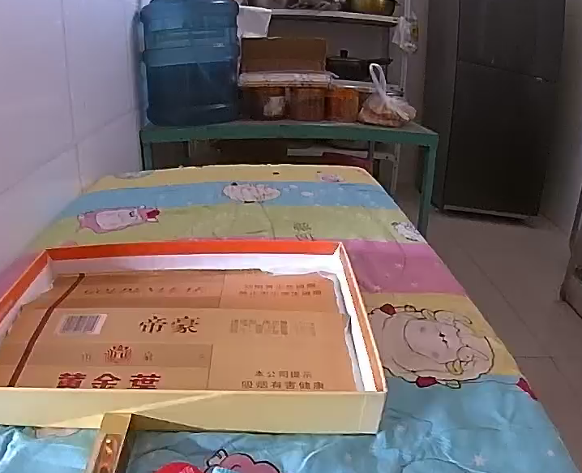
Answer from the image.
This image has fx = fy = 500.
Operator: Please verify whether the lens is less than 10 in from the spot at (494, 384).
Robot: Nope
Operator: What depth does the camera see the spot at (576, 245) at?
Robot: 63.3 in
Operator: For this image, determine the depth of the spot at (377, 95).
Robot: 55.0 in
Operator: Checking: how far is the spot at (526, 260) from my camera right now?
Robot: 77.6 in
